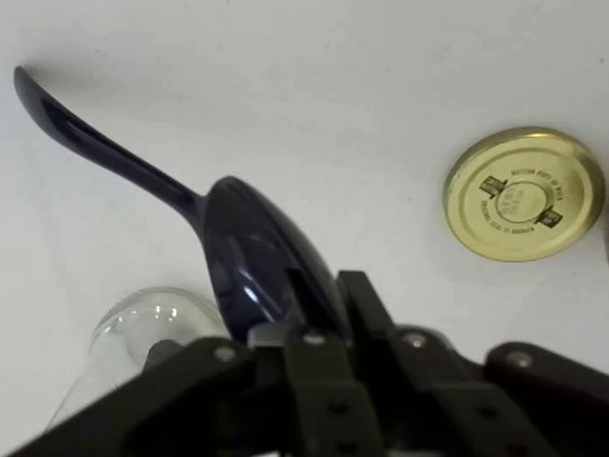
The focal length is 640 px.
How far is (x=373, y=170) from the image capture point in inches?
12.79

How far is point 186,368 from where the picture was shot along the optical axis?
112 millimetres

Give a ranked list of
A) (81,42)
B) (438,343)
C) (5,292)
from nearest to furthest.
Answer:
(438,343), (81,42), (5,292)

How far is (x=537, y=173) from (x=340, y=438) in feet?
0.82

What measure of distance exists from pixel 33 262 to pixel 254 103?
0.570ft

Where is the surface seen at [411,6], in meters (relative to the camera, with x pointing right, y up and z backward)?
(0.045, 0.095, -0.284)

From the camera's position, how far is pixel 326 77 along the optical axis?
302mm

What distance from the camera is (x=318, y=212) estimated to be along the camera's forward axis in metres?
0.34

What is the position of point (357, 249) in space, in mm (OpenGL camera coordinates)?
(28, -11, -350)

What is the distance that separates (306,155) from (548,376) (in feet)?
0.71

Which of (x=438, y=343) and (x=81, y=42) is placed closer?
(x=438, y=343)

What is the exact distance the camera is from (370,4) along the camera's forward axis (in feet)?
0.93

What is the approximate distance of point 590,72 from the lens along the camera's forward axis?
0.967 ft

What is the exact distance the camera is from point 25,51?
30.3cm

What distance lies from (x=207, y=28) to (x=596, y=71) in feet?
0.56

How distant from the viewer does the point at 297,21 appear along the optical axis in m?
0.29

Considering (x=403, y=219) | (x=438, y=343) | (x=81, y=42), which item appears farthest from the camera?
(x=403, y=219)

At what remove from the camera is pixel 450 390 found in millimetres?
106

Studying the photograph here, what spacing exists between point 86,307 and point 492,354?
31.2 cm

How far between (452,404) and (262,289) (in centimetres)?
7.8

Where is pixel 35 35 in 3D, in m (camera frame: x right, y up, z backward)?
(-0.132, 0.095, -0.299)

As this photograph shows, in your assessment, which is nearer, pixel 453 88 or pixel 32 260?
pixel 453 88
